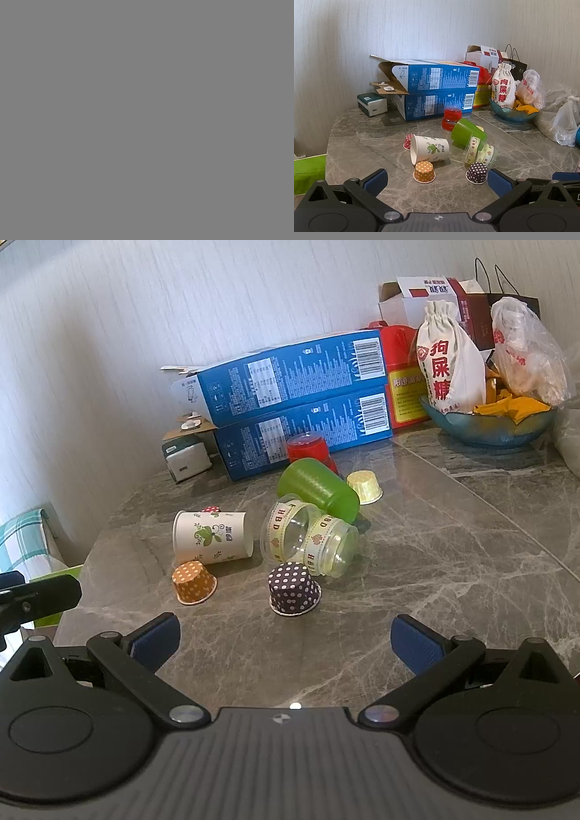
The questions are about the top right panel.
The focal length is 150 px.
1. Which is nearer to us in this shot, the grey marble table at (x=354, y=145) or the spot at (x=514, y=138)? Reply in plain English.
Of the grey marble table at (x=354, y=145) and the spot at (x=514, y=138), the shallower in depth is the grey marble table at (x=354, y=145).
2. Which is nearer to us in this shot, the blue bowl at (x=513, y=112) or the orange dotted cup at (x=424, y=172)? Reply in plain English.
Of the blue bowl at (x=513, y=112) and the orange dotted cup at (x=424, y=172), the shallower in depth is the orange dotted cup.
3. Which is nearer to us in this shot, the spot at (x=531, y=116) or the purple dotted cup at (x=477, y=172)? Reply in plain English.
Of the spot at (x=531, y=116) and the purple dotted cup at (x=477, y=172), the shallower in depth is the purple dotted cup at (x=477, y=172).
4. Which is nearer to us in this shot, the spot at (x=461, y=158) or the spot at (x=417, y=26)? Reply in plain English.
Of the spot at (x=461, y=158) and the spot at (x=417, y=26), the shallower in depth is the spot at (x=461, y=158).
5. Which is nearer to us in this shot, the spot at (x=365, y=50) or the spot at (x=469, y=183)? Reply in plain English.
Of the spot at (x=365, y=50) and the spot at (x=469, y=183), the shallower in depth is the spot at (x=469, y=183).
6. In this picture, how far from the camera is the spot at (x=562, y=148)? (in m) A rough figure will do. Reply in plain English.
The scene depth at the spot at (x=562, y=148) is 0.45 meters.
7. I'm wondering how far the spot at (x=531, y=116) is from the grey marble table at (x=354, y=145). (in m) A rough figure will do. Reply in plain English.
The distance from the grey marble table at (x=354, y=145) to the spot at (x=531, y=116) is 0.66 meters.
